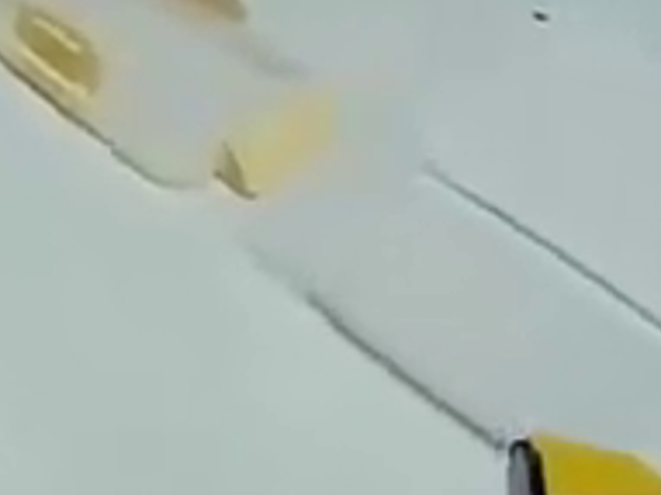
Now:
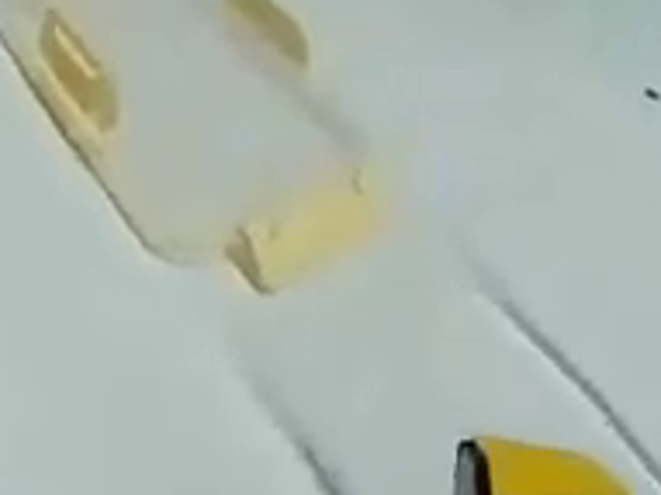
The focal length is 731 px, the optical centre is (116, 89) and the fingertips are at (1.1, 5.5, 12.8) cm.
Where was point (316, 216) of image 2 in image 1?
[279, 136]
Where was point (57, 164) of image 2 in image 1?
[50, 128]
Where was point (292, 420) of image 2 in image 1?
[297, 282]
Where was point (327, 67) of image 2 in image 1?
[262, 21]
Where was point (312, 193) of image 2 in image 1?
[273, 119]
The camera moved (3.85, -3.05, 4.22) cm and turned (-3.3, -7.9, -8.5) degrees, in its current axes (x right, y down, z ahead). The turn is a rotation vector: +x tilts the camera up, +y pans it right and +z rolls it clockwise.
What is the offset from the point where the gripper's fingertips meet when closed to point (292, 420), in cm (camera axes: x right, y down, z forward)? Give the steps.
Match in image 1: (297, 282)
Lens distortion: too large to triangulate
Depth by eye ≈ 20.0 cm
Right of the camera ≈ 5.3 cm
Down from the camera ≈ 10.0 cm
Offset = (right, down, depth) − fingertips = (5.3, 10.0, 20.0) − (1.1, 5.5, 12.8) = (4.2, 4.5, 7.2) cm
If I closed now, would that point be between the fingertips? no
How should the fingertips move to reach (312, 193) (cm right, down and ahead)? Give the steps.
Match in image 1: (273, 119)
Lens distortion: small
Corrected for the turn = (273, 119) rotated by (3.3, 7.9, 8.5) degrees = (378, 109)
Parallax in y = 109 − 193 = -84 px
Pixels from centre = 109 − 89 = 20 px
Depth = (focal length × move down − pixels from centre × move ahead) / parallax = (731 × (-3.05) − 20 × 4.22) / (-84) = (-2229.55 − 84.4) / (-84) = -2313.95 / (-84) = 27.5 cm
Right of the camera ≈ 7.6 cm
Down from the camera ≈ 4.0 cm
Offset = (right, down, depth) − fingertips = (7.6, 4.0, 27.5) − (1.1, 5.5, 12.8) = (6.5, -1.5, 14.7) cm
If I closed now, would that point be between the fingertips? no
